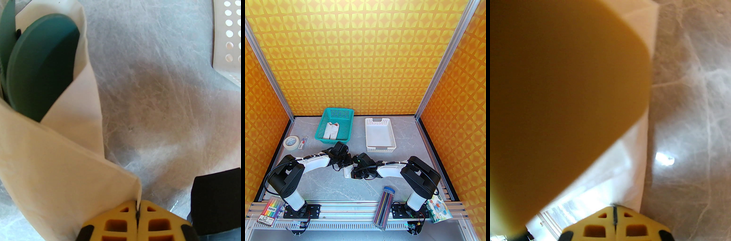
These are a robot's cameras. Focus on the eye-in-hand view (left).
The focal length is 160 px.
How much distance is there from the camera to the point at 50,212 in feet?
0.208

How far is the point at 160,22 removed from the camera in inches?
3.87

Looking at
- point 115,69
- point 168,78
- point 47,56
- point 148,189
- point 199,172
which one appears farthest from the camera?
point 199,172

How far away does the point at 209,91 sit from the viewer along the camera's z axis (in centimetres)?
15.4

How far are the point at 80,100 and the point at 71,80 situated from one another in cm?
1.1

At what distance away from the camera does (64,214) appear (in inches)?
2.53

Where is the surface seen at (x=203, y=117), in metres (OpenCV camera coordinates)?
(0.092, -0.003, 0.159)

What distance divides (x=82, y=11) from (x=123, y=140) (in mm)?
88

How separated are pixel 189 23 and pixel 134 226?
6.21 inches

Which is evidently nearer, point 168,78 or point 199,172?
point 168,78

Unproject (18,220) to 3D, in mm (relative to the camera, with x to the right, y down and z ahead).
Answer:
(-78, 71, 76)

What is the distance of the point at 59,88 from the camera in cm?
6.9

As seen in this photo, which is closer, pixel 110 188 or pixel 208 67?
pixel 110 188

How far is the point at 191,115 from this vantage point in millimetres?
144

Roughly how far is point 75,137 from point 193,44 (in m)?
0.128

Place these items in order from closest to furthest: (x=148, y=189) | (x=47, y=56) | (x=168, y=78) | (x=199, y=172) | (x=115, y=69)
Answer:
1. (x=47, y=56)
2. (x=115, y=69)
3. (x=168, y=78)
4. (x=148, y=189)
5. (x=199, y=172)

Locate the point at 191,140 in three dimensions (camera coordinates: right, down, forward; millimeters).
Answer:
(76, 22, 157)

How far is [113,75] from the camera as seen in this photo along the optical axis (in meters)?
0.092

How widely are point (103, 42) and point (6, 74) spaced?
0.185 feet

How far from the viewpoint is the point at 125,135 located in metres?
0.108

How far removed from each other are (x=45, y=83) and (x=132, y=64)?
5.6 centimetres

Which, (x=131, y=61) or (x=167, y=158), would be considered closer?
(x=131, y=61)

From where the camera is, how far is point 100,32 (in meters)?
0.080
